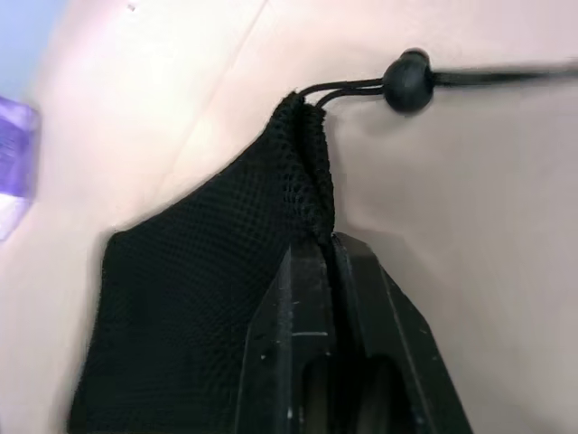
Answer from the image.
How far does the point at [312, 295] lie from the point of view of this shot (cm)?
6.6
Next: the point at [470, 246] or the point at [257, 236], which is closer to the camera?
point at [470, 246]
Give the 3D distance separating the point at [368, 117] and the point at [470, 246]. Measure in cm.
5.0
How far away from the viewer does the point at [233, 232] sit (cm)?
11.8
